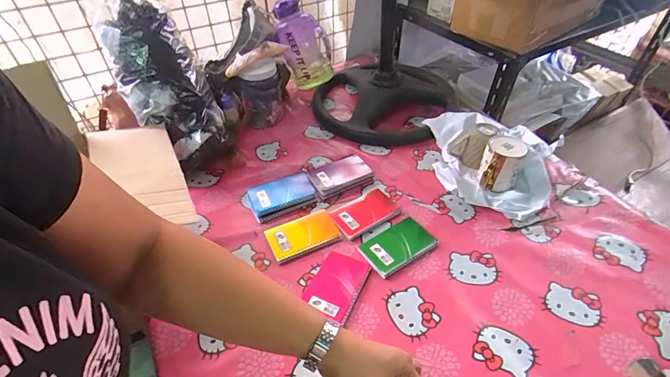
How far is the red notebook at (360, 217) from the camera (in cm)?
75.0
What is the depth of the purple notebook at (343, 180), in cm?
82.5
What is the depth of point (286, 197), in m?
0.777
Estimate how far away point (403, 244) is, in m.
0.680
